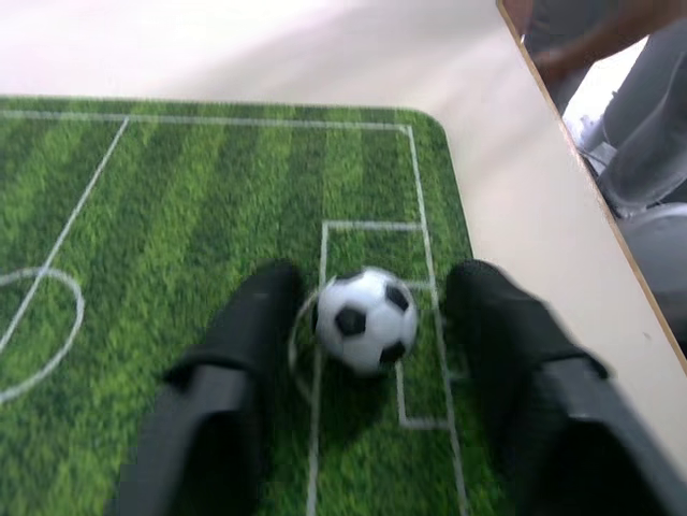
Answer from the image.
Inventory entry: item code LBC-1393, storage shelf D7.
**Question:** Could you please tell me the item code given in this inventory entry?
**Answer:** LBC-1393

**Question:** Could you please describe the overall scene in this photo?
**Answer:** A small black and white soccer ball sits between two dark gripper fingers, above a green mat printed like a soccer field with white lines. The mat lies on a pale tabletop. Part of a person and some grey objects can be seen past the table's edge at the upper right.

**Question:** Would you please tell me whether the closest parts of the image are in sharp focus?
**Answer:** No, the gripper fingers nearest the camera look blurry.

**Question:** Estimate depth: the surface at <186, 335>. Roughly is fine.
**Answer:** 102 millimetres

**Question:** Estimate the extra distance from the camera to the surface at <187, 221> compared with the surface at <332, 395>. Roughly is fine.
**Answer:** 31 millimetres

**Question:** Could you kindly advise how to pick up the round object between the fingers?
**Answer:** Close both fingers gently and evenly around its sides so that it doesn't roll away.

**Question:** Camera-to-soccer ball at pixel <366, 320> range? Roughly is fine.
**Answer:** 88 millimetres

